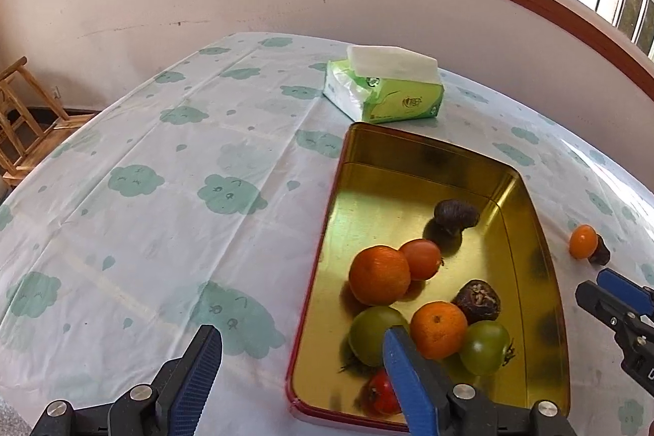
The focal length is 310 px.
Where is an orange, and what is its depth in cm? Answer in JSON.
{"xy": [378, 273], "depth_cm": 18.5}
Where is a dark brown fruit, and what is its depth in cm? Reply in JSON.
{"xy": [479, 300], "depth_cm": 19.1}
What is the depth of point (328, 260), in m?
0.227
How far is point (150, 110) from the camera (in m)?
0.352
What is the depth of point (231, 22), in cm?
76.7
